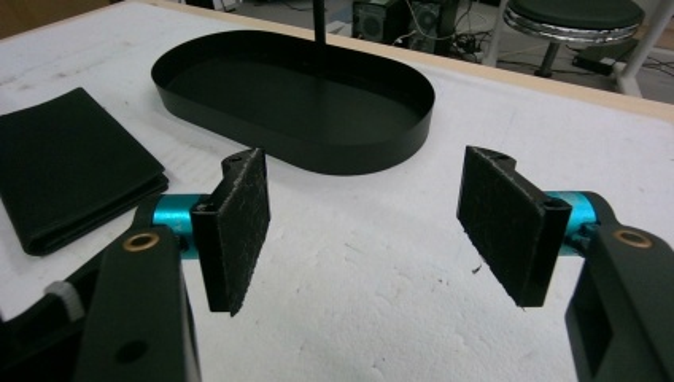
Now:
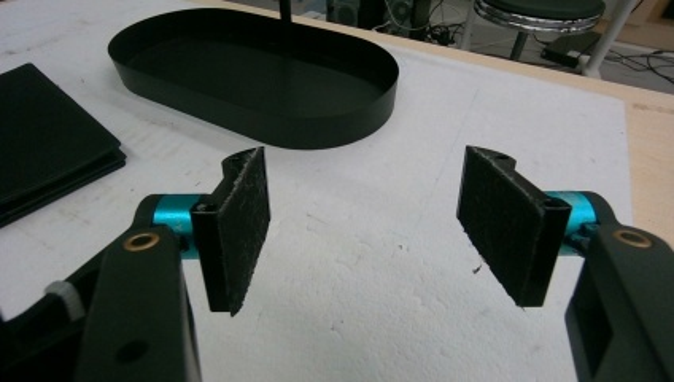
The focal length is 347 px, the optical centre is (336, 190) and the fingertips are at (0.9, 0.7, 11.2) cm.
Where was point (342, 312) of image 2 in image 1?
[383, 349]
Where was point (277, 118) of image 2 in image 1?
[314, 145]
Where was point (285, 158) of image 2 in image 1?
[322, 184]
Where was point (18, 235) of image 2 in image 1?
[72, 259]
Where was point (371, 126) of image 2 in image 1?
[406, 151]
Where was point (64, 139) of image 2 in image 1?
[112, 164]
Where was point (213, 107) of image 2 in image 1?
[251, 132]
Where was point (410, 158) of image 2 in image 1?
[448, 185]
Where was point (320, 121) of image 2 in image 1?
[357, 148]
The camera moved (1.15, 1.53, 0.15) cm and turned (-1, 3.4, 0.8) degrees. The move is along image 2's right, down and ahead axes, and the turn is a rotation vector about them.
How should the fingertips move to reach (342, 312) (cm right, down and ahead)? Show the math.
Same point in image 1: (383, 349)
Lens distortion: small
Corrected for the turn = (383, 349) rotated by (1, -3.4, -0.8) degrees = (364, 340)
Shift in y = 340 − 312 = 28 px
Pixels from centre = 340 − 190 = 150 px
Depth = (focal length × move down − pixels from centre × move ahead) / shift = (347 × 1.53 − 150 × 0.15) / 28 = (530.91 − 22.5) / 28 = 508.41 / 28 = 18.2 cm
Right of the camera = (x − centre x) × depth / focal length = (342 − 336) × 18.2 / 347 = 0.3 cm
Down from the camera = (y − centre y) × depth / focal length = (312 − 190) × 18.2 / 347 = 6.4 cm
From the fingertips = (right, down, depth) − fingertips = (0.3, 6.4, 18.2) − (0.9, 0.7, 11.2) = (-0.6, 5.7, 7.0) cm
Would the fingertips close on that exact spot? no
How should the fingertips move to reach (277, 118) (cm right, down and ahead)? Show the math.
Same point in image 1: (314, 145)
Lens distortion: small
Corrected for the turn = (314, 145) rotated by (1, -3.4, -0.8) degrees = (292, 139)
Shift in y = 139 − 118 = 21 px
Pixels from centre = 139 − 190 = -51 px
Depth = (focal length × move down − pixels from centre × move ahead) / shift = (347 × 1.53 − (-51) × 0.15) / 21 = (530.91 − (-7.65)) / 21 = 538.56 / 21 = 25.6 cm
Right of the camera = (x − centre x) × depth / focal length = (277 − 336) × 25.6 / 347 = -4.4 cm
Down from the camera = (y − centre y) × depth / focal length = (118 − 190) × 25.6 / 347 = -5.3 cm
From the fingertips = (right, down, depth) − fingertips = (-4.4, -5.3, 25.6) − (0.9, 0.7, 11.2) = (-5.3, -6.0, 14.4) cm
Would the fingertips close on that exact spot? no
